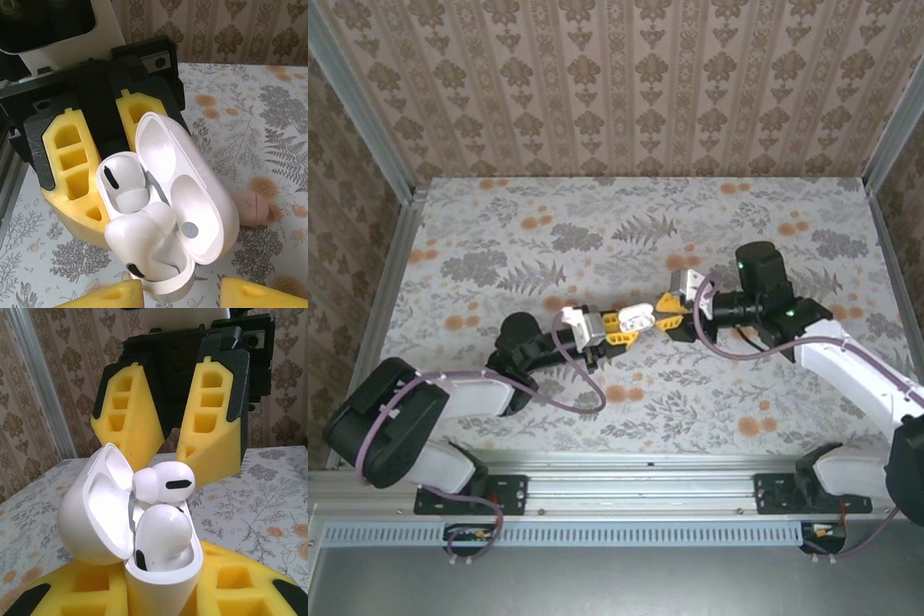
[request] The raised earbud at [144, 241] sideways from the fingers: how far?
[reply] 1.2 centimeters left
[request] How far does the TCP still need to travel forward to reach the level of the low earbud at [120, 188]?
[reply] approximately 2.4 centimeters
[request] Would the tool's pointing direction hit within 3.5 centimeters of the case at [199, 217]? True or false?
[reply] true
[request] Is the gripper going to be short of the round pinkish disc at [252, 208] even after moving 20 centimeters in the direction it points? True or false?
[reply] true
[request] what's the in-plane offset to the low earbud at [120, 188] from the tool tip's line
[reply] 2.2 centimeters left and 2.5 centimeters up
[request] Looking at this frame, should the TCP go left to align with the round pinkish disc at [252, 208]? True or false?
[reply] false
[request] Estimate how much forward motion is left before the fingertips come level with the case at [199, 217].
[reply] approximately 0.9 centimeters
[request] How far back from the lens is the raised earbud at [144, 241]?
[reply] approximately 8.9 centimeters
